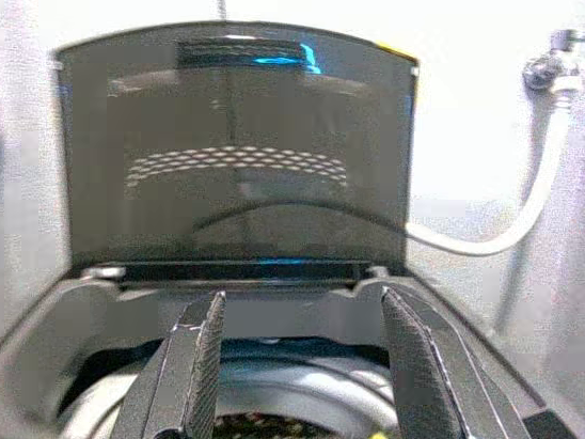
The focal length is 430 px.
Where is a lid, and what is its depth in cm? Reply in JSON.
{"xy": [225, 141], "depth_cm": 49.1}
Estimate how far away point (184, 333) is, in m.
0.087
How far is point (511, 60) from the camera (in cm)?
65.8
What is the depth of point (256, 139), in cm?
49.4
